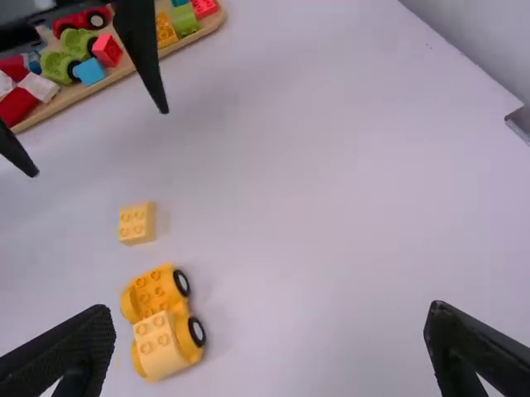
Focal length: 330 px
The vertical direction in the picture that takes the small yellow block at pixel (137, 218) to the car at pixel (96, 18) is up.
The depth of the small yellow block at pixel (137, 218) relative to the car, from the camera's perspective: closer.
